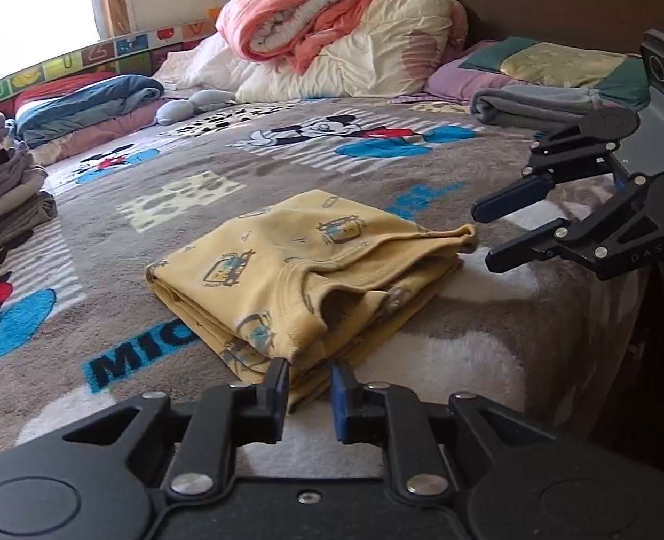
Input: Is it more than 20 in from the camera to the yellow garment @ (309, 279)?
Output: nope
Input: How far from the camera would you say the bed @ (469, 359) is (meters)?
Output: approx. 0.198 m
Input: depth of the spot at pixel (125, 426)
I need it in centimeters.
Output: approx. 7.8 cm
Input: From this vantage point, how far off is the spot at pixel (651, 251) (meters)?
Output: approx. 0.152 m
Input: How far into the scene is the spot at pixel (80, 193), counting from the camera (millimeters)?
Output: approx. 562 mm
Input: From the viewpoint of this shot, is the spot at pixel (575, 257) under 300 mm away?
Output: yep
